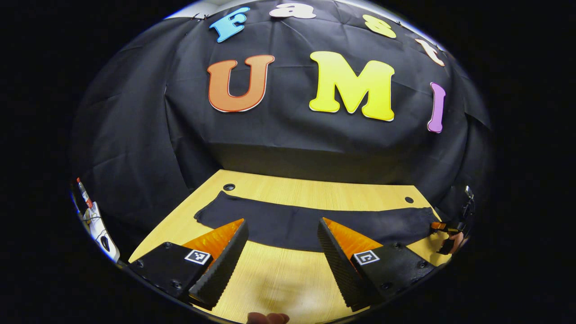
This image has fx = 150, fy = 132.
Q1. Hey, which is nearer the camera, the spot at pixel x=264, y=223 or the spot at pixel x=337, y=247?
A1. spot at pixel x=337, y=247

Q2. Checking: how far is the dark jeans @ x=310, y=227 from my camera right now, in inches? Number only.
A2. 15.1

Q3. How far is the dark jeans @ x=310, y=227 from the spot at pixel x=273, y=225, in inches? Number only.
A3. 4.4

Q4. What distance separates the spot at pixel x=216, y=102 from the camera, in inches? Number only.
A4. 15.0

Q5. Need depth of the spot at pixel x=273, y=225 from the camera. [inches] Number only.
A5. 15.5

